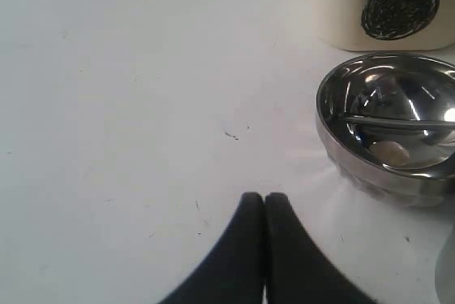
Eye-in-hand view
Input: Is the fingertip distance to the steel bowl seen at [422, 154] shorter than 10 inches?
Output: yes
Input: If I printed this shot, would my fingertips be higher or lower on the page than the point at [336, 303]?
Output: In the shot, the fingertips appear higher than the point at [336, 303].
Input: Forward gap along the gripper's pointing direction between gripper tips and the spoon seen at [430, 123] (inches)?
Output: 5.4 inches.
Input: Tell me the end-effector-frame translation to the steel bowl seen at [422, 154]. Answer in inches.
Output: Move 4.1 inches to the right, 1.7 inches down and 5.2 inches forward.
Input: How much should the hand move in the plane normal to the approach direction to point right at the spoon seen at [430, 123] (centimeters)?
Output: To line the gripper up with the spoon seen at [430, 123] in its own frame, it should move 10.8 centimeters to the right and 2.3 centimeters down.
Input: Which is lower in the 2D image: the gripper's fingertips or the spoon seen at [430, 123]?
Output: The gripper's fingertips are lower in the 2D image.
